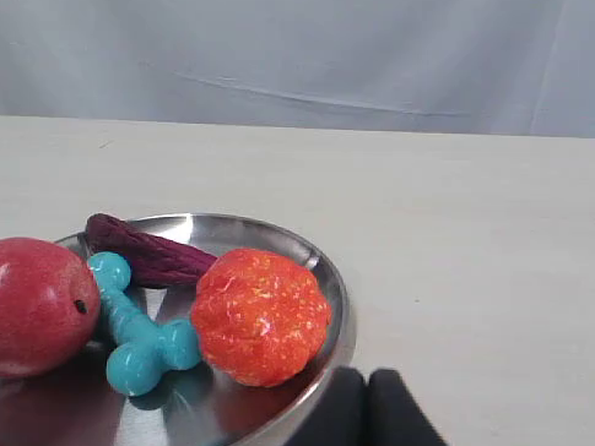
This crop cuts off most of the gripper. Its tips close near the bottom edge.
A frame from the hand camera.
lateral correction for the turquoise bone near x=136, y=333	Left.
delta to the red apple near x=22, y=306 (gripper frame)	Left: 17.2 centimetres, down: 6.0 centimetres and forward: 19.3 centimetres.
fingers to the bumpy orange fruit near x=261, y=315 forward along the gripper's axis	20.3 centimetres.
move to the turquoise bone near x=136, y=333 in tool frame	Left: 12.8 centimetres, down: 9.4 centimetres and forward: 22.6 centimetres.
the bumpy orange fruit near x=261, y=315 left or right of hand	Left.
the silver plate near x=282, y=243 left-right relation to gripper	Left.
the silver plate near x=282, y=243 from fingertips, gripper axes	Left: 5.2 centimetres, down: 7.7 centimetres and forward: 34.6 centimetres.
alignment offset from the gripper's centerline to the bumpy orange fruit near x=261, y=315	Left: 4.9 centimetres and down: 7.1 centimetres.
